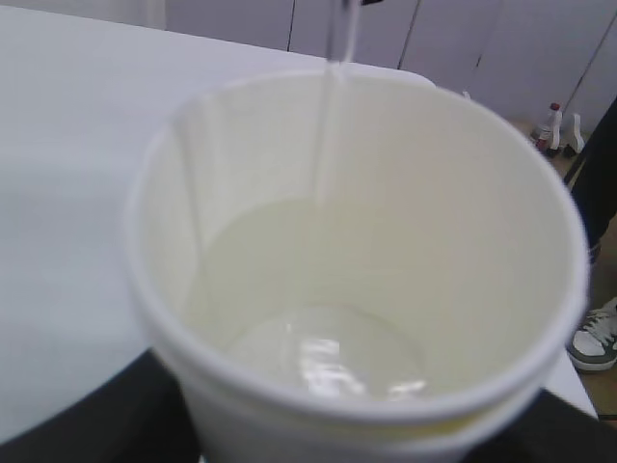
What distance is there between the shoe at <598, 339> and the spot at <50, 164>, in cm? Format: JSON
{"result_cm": 116.7}
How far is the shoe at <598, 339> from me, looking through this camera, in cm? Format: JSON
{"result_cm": 106.8}
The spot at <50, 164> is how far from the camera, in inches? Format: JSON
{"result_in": 10.2}
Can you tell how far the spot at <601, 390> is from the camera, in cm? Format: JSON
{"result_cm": 101.1}
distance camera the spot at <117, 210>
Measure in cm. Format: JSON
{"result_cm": 24.3}
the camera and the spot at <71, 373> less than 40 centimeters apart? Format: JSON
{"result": true}
